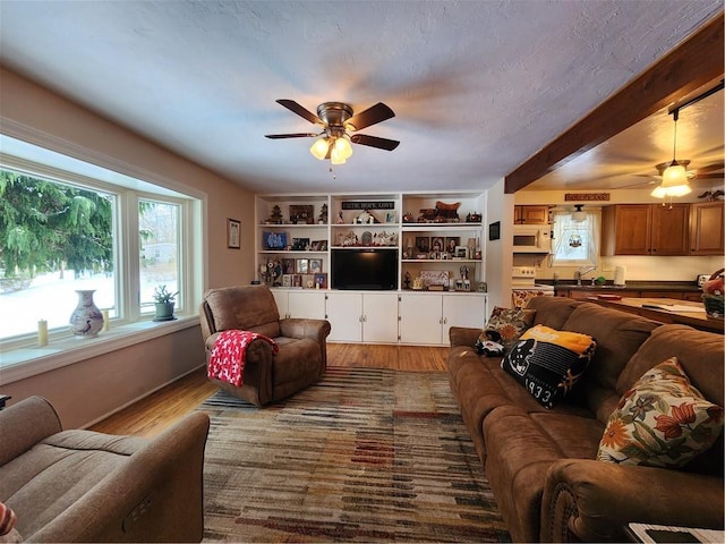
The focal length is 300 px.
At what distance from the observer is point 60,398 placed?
196 cm

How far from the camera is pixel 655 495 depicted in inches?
31.6

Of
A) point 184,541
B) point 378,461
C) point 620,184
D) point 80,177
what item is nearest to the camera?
point 184,541

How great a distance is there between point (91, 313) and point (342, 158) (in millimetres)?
2287

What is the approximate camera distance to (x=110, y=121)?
7.23ft

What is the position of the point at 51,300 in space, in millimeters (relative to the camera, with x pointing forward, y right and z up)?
(2207, -2324, -216)

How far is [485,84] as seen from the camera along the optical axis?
1701mm

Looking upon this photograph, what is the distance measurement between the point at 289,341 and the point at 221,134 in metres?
1.93

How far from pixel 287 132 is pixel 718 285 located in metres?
3.27

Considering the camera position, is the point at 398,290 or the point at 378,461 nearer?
the point at 378,461

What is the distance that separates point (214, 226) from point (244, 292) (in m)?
1.14

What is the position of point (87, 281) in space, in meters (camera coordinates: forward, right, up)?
(2.45, -2.28, -0.08)

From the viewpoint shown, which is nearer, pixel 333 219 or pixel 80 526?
pixel 80 526

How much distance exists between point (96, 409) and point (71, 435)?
1228 mm

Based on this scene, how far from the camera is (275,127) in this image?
2260mm

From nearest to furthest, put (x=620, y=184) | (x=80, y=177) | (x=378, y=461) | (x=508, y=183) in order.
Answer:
1. (x=378, y=461)
2. (x=80, y=177)
3. (x=508, y=183)
4. (x=620, y=184)

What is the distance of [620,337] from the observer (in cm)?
158

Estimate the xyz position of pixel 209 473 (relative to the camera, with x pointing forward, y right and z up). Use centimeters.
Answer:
(167, -87, -114)

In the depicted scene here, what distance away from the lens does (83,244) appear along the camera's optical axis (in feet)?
7.86

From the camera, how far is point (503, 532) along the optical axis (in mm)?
1334

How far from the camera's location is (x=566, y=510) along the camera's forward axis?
0.86 meters

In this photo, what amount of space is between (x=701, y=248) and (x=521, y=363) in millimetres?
4739

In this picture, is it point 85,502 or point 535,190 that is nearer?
point 85,502
